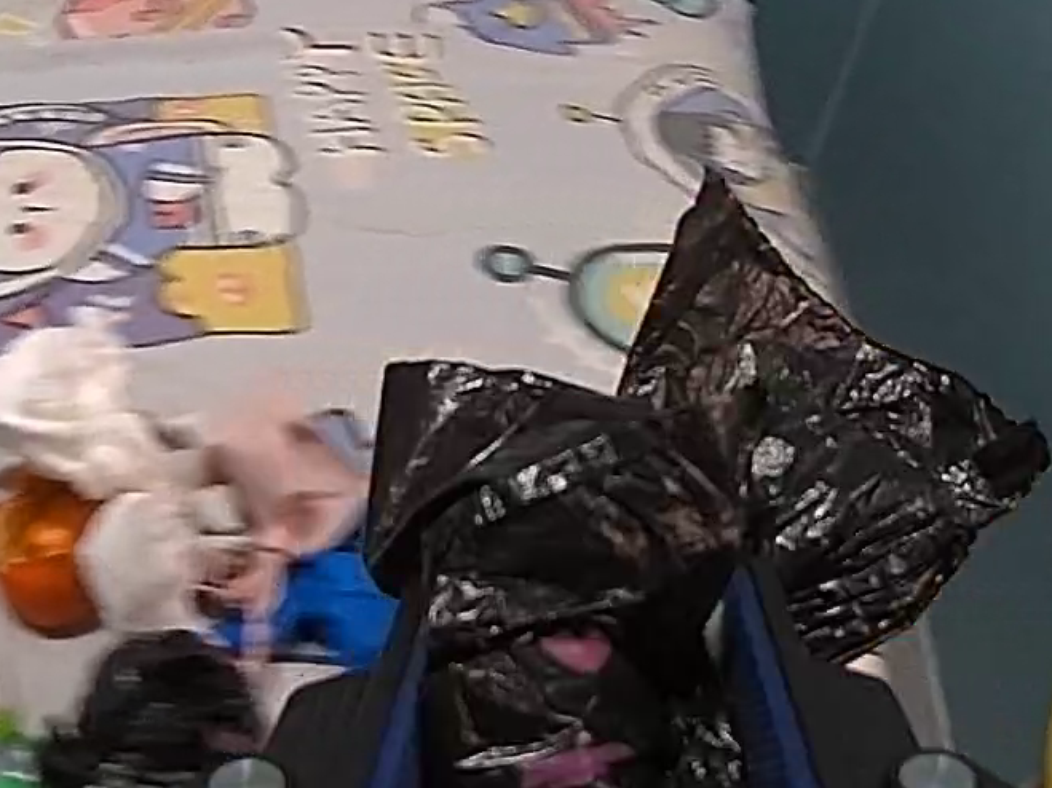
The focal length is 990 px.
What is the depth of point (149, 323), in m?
0.43
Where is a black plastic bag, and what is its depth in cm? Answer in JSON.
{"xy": [872, 464], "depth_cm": 14.2}
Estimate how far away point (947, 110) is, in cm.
125.8
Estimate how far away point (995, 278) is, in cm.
104.9
